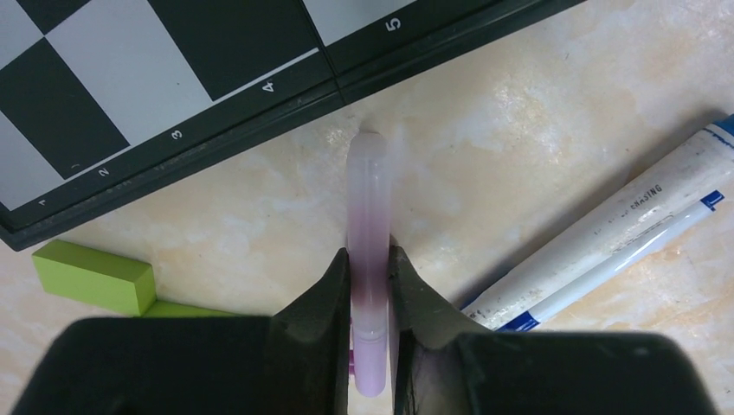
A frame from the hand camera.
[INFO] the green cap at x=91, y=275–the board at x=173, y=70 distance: 12.1 centimeters
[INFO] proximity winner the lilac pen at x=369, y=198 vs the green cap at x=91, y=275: the lilac pen
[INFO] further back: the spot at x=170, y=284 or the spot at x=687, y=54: the spot at x=170, y=284
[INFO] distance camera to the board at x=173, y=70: 10.3 centimeters
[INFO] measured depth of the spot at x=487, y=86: 11.3 centimeters
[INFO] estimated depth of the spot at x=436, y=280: 15.5 centimeters
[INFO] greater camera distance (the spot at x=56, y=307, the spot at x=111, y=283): the spot at x=56, y=307
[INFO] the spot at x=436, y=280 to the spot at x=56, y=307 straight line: 21.5 centimeters
